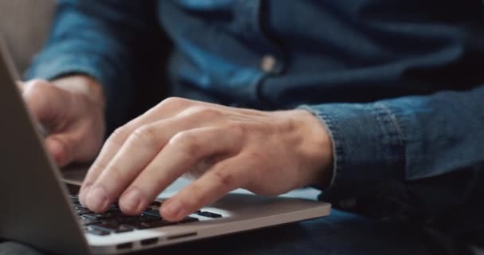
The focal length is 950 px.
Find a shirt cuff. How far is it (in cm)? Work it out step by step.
Location: (361, 148)
Opposite edges: (356, 103), (366, 194)
Apparent size = sqrt((366 - 356)^2 + (194 - 103)^2) = 92 px
True size: about 7.5 cm
Distance = focal length * true size / apparent size = 950 * 7.5 / 92 = 77.4 cm
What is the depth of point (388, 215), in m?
0.833
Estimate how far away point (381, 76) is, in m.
0.925
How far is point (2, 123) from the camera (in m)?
0.578
